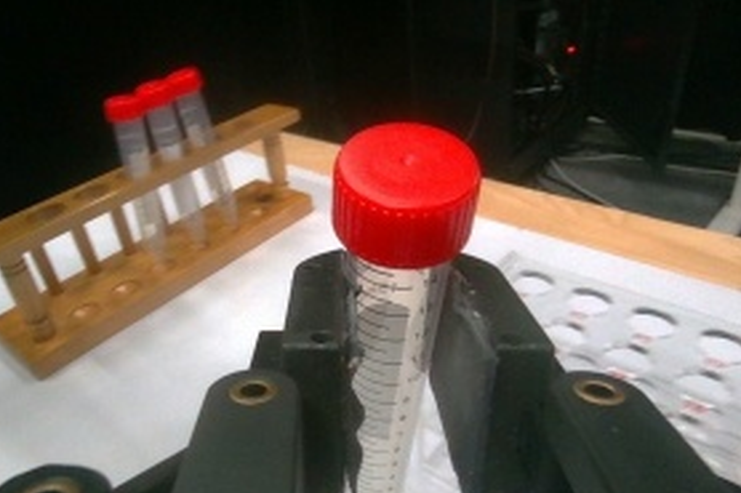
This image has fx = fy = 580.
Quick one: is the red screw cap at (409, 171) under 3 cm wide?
yes
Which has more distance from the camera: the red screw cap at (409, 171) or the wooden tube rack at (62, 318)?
the wooden tube rack
